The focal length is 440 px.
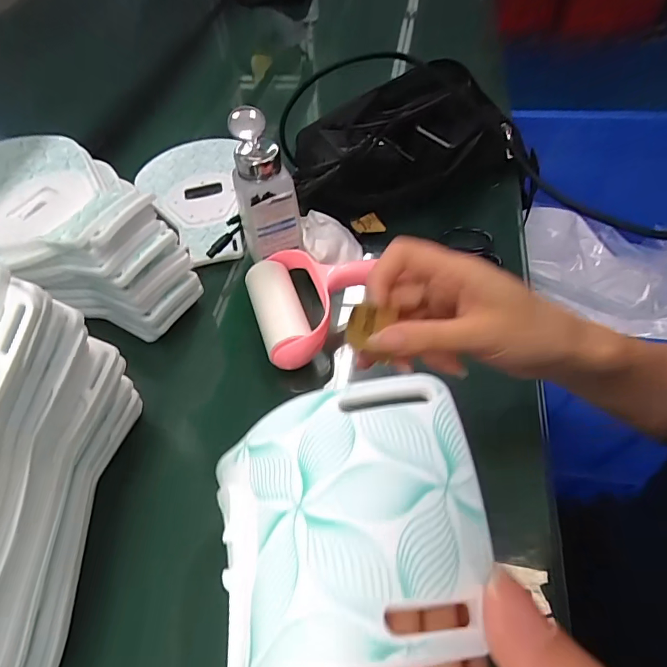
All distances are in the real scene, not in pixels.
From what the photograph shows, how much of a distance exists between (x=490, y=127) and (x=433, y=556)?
1.823 feet

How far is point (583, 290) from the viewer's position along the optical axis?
0.691 metres

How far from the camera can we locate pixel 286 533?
0.105 meters

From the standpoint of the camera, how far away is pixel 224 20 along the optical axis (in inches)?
41.88

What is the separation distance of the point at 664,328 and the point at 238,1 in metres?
1.044

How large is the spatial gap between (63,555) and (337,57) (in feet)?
4.982

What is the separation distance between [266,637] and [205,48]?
1428 millimetres

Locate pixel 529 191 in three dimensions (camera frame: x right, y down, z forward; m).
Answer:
(0.262, -0.190, 0.613)

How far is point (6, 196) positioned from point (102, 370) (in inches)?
10.27

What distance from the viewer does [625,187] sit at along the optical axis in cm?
81.8

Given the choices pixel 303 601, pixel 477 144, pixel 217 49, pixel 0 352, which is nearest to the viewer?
pixel 303 601

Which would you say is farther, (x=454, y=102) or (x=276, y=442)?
(x=454, y=102)

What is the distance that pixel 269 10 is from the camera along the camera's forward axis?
1.005 meters

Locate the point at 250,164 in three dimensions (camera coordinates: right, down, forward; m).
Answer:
(-0.072, -0.145, 0.380)

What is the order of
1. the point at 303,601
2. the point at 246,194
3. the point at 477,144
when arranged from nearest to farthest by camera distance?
the point at 303,601 → the point at 246,194 → the point at 477,144

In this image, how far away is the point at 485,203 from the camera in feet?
1.980

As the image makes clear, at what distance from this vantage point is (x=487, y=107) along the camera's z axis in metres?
0.537

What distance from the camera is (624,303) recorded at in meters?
0.665

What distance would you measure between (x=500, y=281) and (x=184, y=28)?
4.249 ft

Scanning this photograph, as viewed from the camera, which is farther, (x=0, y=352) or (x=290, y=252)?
(x=290, y=252)

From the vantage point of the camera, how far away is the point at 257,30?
3.569 ft

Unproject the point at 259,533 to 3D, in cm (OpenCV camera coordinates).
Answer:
(-1.9, 5.1, 11.1)

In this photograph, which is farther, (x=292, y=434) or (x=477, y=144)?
(x=477, y=144)
